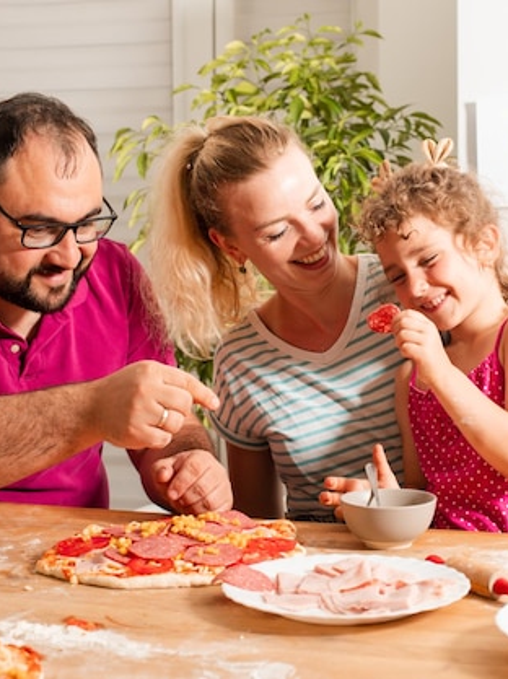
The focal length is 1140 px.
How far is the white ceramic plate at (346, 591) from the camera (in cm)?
133.9
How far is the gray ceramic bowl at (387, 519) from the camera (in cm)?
156.1
